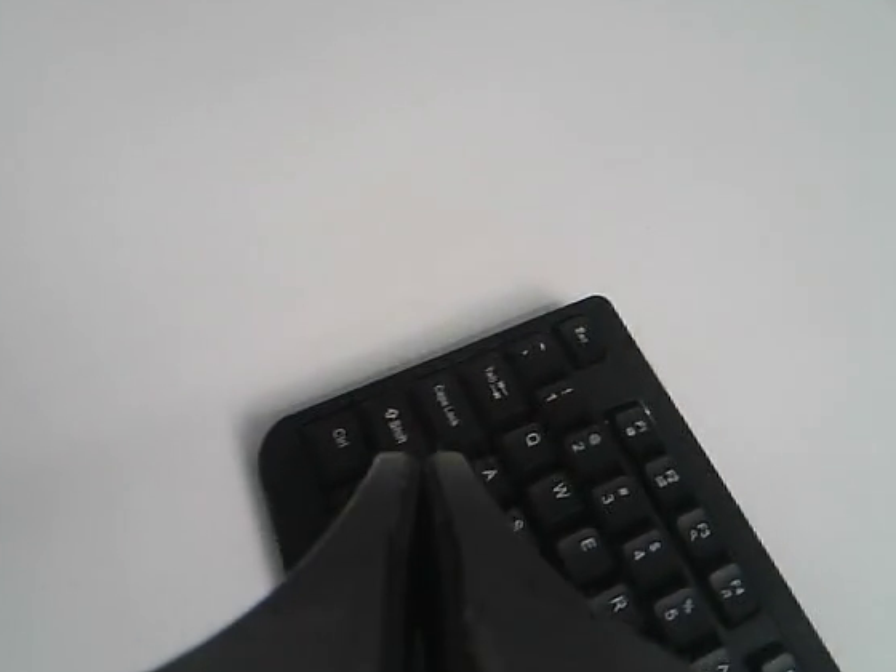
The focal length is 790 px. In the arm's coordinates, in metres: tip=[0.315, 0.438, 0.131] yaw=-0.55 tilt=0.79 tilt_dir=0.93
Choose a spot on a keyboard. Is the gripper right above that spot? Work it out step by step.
Keyboard: pixel (620, 509)
Where the gripper would land: (361, 625)
Error right in the picture ≈ 0.081 m
Error up in the picture ≈ 0.036 m
Picture right, in the arm's axes = (cos(yaw), sin(yaw)) = (cos(-0.55), sin(-0.55)) = (0.853, -0.523)
Picture up, in the arm's axes = (-sin(yaw), cos(yaw)) = (0.523, 0.853)
Move = error right × picture right + error up × picture up = 0.081 × (0.853, -0.523) + 0.036 × (0.523, 0.853) = (0.088, -0.012) m
Target = tip + move = (0.315, 0.438) + (0.088, -0.012) = (0.403, 0.426) m
Length of the move = √(0.088² + (-0.012)²) = 0.089 m
Lined up (within 0.02 m)? 0.089 ≥ 0.02, so no
